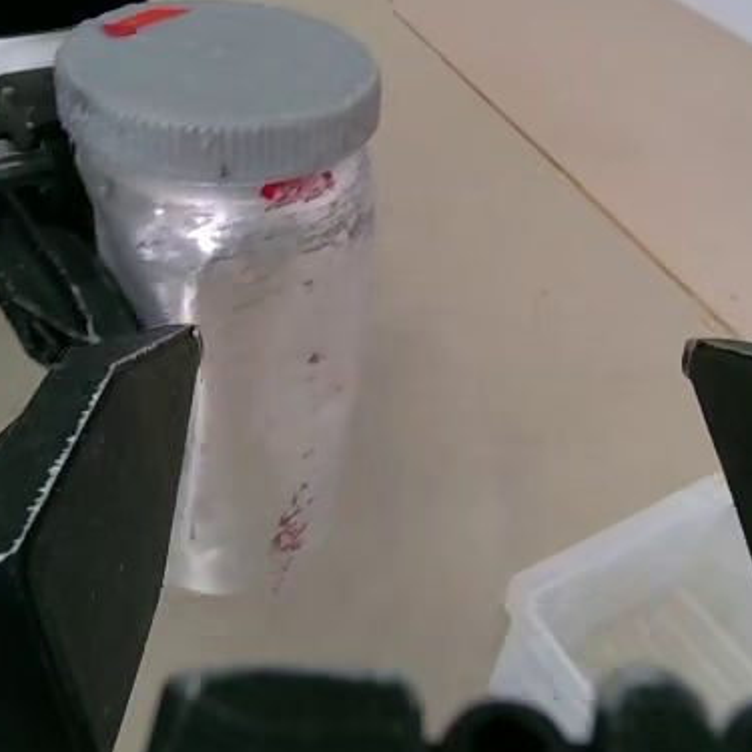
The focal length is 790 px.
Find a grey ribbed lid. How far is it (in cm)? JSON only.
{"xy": [203, 91], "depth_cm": 13.9}
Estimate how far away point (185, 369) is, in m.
0.097
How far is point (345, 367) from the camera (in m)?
0.177
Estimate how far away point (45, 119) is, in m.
0.171
